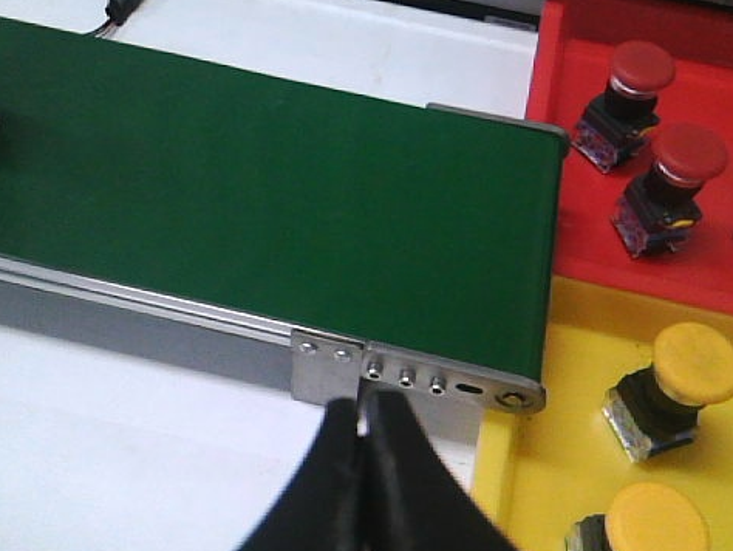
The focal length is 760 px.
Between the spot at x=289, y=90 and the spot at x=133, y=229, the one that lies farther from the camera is the spot at x=289, y=90.
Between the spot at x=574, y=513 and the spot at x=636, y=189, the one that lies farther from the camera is the spot at x=636, y=189.
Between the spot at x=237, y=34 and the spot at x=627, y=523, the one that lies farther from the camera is the spot at x=237, y=34.
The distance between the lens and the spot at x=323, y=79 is 51.8 cm.
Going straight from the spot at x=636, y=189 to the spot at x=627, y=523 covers 20.7 cm.
